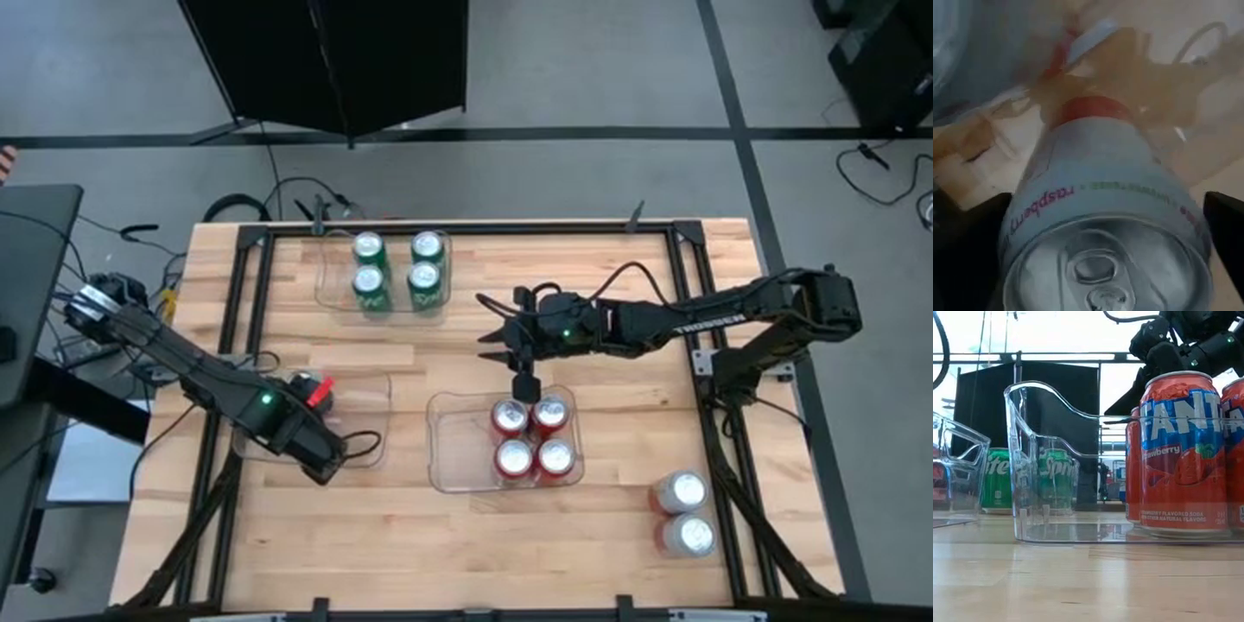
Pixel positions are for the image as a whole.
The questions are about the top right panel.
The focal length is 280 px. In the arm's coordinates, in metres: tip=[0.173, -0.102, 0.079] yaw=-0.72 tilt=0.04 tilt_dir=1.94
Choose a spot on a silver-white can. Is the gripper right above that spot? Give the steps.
Silver-white can: pixel (1103, 207)
Going straight down, the gripper lands at: (1105, 206)
Offset right in the picture ≈ -0.003 m
Offset up in the picture ≈ 0.020 m
Picture right, in the arm's axes = (cos(yaw), sin(yaw)) = (cos(-0.72), sin(-0.72)) = (0.752, -0.659)
Picture up, in the arm's axes = (-sin(yaw), cos(yaw)) = (0.659, 0.752)
Move = offset right · picture right + offset up · picture up = -0.003 · (0.752, -0.659) + 0.020 · (0.659, 0.752) = (0.011, 0.017) m
New position = tip + move = (0.173, -0.102) + (0.011, 0.017) = (0.184, -0.085) m
Length of the move = √(0.011² + 0.017²) = 0.02025 m
Lined up (within 0.02 m)? 0.02025 ≥ 0.02, so no
